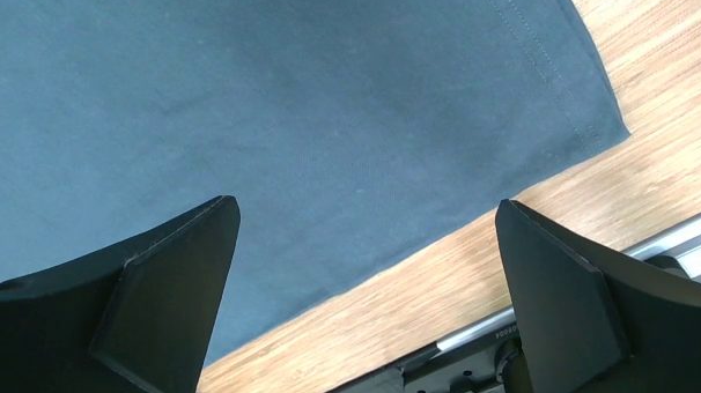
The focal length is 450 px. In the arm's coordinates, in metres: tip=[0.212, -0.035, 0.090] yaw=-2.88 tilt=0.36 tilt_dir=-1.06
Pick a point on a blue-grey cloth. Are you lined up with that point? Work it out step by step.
Blue-grey cloth: pixel (359, 56)
Going straight down, the gripper lands at: (381, 109)
Offset right in the image: about -0.011 m
Offset up in the image: about 0.026 m
Image right, in the arm's axes = (cos(yaw), sin(yaw)) = (cos(-2.88), sin(-2.88)) = (-0.966, -0.259)
Image up, in the arm's axes = (-sin(yaw), cos(yaw)) = (0.259, -0.966)
Move = offset right * image right + offset up * image up = -0.011 * (-0.966, -0.259) + 0.026 * (0.259, -0.966) = (0.017, -0.022) m
New position = tip + move = (0.212, -0.035) + (0.017, -0.022) = (0.229, -0.057) m
Distance to move = sqrt(0.017^2 + (-0.022)^2) = 0.028 m
Lined up (within 0.02 m)? 0.028 >= 0.02, so no
